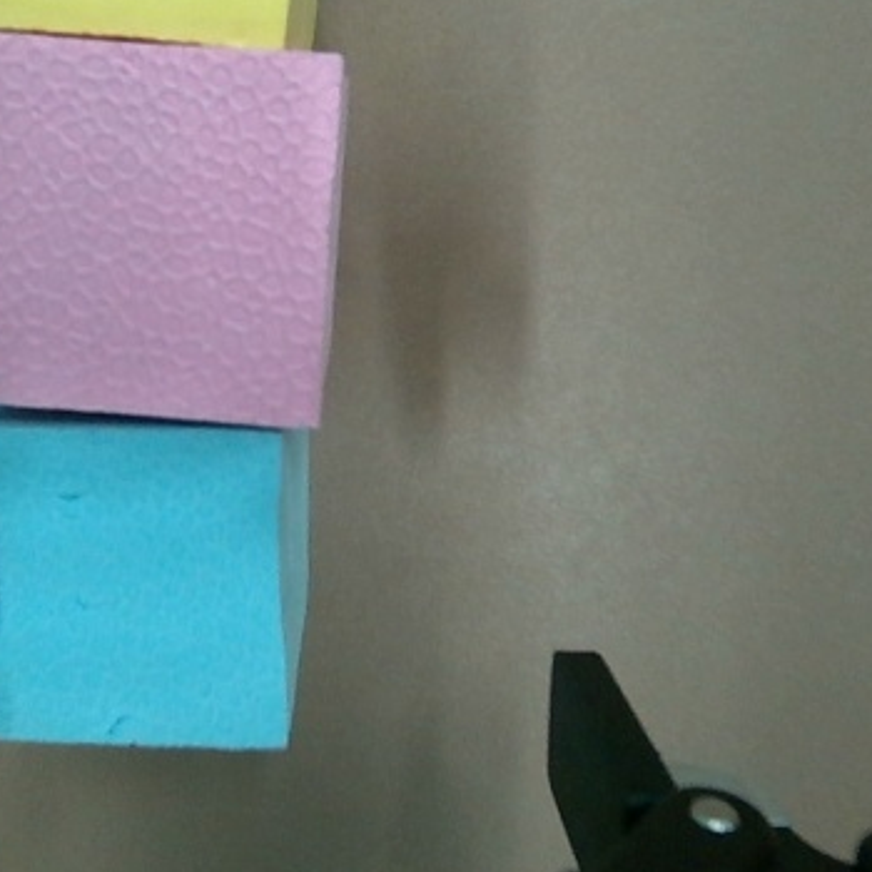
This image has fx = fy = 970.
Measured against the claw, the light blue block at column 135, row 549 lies left.
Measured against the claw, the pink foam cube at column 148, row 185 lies left.
